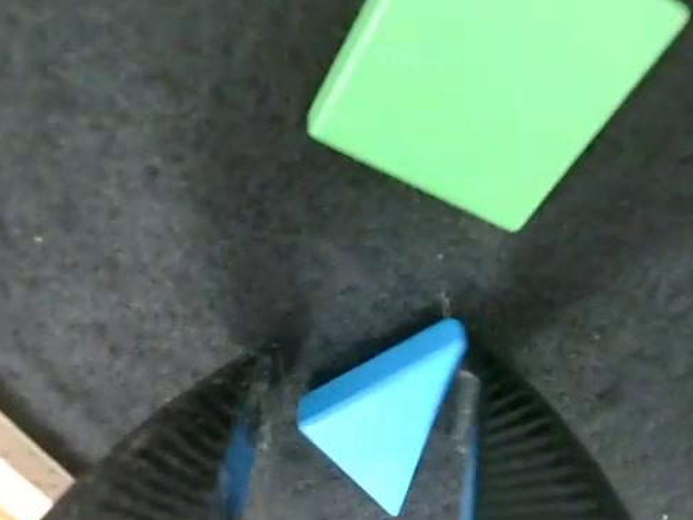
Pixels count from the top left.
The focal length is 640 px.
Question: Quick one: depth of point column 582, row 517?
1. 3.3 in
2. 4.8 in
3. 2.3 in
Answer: 1.

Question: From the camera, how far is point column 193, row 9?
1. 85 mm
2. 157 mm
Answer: 1.

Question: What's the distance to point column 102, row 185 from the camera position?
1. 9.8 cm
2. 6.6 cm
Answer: 1.

